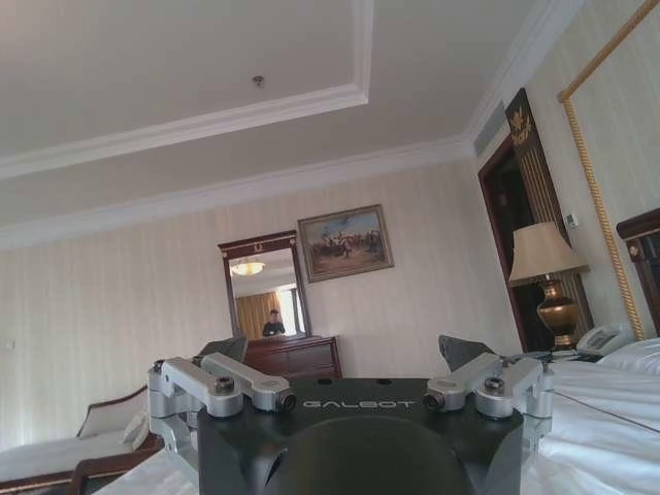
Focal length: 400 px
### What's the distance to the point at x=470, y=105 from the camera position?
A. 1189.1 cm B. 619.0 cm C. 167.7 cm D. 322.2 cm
D.

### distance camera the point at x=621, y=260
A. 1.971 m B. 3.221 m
A.

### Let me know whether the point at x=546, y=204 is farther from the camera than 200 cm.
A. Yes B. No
A.

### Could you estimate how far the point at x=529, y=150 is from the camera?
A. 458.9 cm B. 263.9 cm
B.

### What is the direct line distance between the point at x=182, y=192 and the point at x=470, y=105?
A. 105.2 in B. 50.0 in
A.

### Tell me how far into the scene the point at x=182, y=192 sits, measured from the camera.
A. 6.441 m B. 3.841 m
B.

